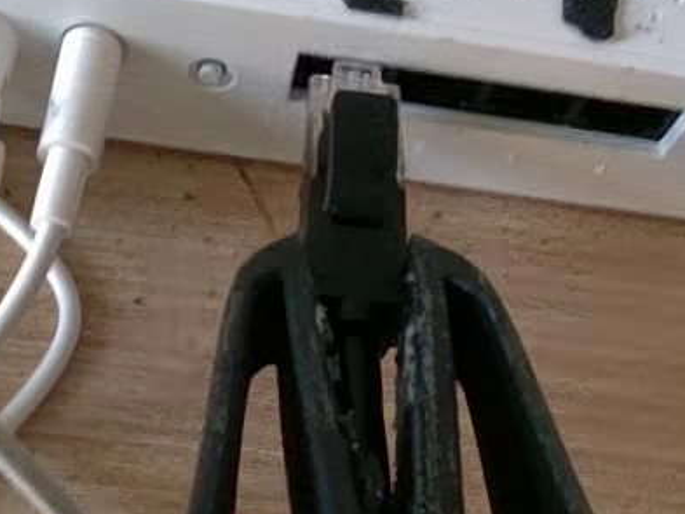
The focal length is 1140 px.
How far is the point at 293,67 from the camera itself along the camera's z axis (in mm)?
155

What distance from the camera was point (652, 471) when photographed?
163 mm

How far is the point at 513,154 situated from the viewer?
0.170m

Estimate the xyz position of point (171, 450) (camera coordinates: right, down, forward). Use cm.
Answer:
(-2.4, 2.6, 15.1)

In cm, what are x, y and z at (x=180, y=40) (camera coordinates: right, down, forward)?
(-2.2, -2.9, 15.1)

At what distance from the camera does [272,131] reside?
16.8 cm

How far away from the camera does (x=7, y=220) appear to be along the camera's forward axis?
0.159 meters

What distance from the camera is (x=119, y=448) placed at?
148 millimetres

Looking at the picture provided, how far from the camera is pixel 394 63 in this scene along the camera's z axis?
0.155 metres

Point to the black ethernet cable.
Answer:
[352, 187]

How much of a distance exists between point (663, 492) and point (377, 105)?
0.070 m

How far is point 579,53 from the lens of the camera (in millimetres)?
152

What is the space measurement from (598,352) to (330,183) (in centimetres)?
6.1

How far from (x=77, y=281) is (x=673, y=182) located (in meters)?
0.091
